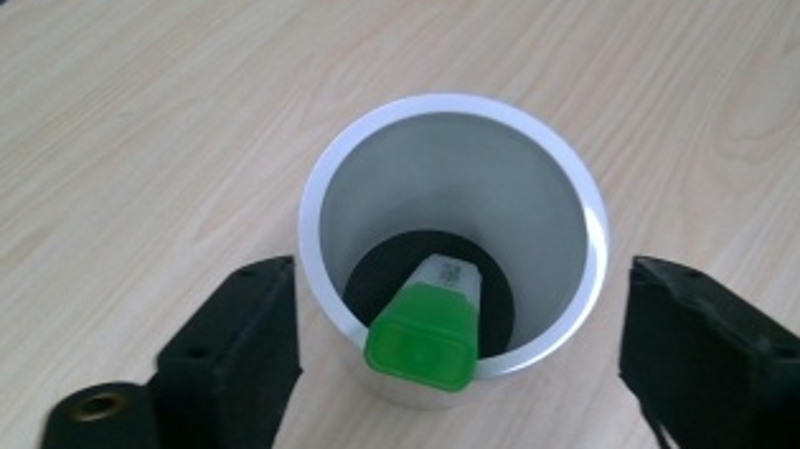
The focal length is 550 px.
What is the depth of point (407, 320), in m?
0.121
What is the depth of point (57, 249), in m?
0.245
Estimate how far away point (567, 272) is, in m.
0.168
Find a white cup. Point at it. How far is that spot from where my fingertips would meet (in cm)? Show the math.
Where the fingertips would meet: pixel (463, 305), depth ≈ 11.4 cm
White cup: pixel (448, 163), depth ≈ 19.1 cm
Forward = object depth - fingertip depth = 19.1 - 11.4 = 7.7 cm
Right of the fingertips ≈ 0.1 cm
Down from the fingertips ≈ -4.4 cm
Total distance = sqrt(forward^2 + right^2 + down^2) = sqrt(7.7^2 + 0.1^2 + (-4.4)^2) = 8.9 cm
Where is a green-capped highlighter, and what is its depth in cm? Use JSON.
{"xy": [422, 333], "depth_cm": 11.9}
